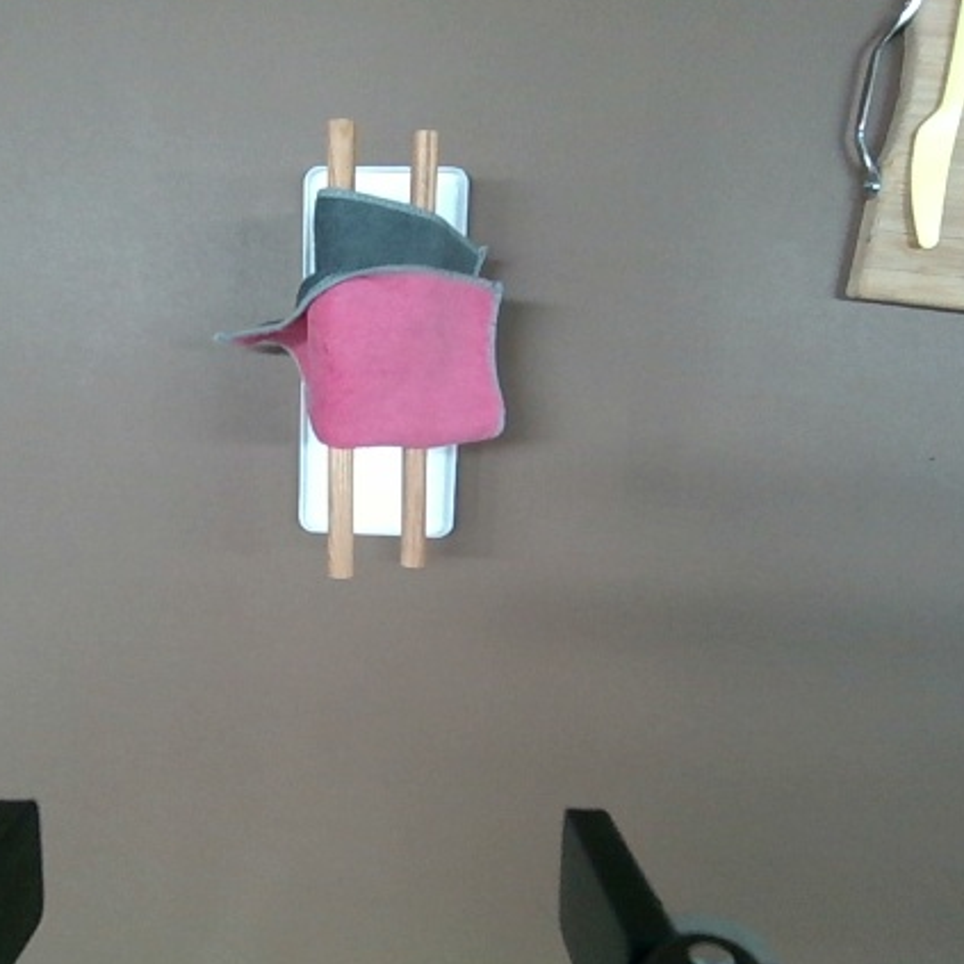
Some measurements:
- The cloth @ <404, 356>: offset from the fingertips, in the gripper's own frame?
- right 0.033 m; up 0.124 m; forward 0.325 m
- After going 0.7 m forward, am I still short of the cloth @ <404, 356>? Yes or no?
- no
